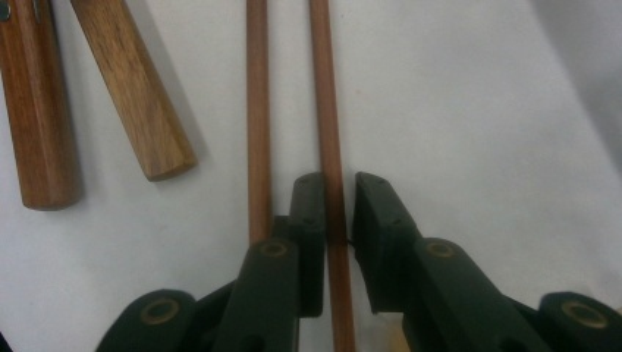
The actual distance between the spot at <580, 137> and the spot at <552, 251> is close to 40 mm.
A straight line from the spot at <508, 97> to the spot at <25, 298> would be 183 mm long.
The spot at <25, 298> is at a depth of 114 mm.
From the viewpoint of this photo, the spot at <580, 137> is 108 mm away.
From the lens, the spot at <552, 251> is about 110 mm away.
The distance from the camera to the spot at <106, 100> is 109 mm.
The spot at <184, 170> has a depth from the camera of 105 mm.
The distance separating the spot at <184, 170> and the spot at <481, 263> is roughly 107 mm.
